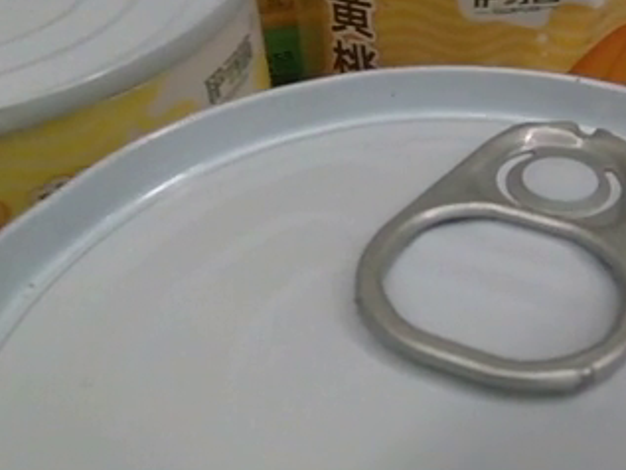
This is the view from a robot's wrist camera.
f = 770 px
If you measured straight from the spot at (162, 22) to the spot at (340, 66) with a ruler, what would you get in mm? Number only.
40
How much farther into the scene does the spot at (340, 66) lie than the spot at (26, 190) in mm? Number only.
41
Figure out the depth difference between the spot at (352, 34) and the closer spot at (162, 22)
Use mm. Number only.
29
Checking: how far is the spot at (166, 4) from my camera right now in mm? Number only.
96
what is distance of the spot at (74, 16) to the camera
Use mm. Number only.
96
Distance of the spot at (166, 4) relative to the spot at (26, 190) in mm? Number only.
28
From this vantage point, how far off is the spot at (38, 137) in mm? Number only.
83
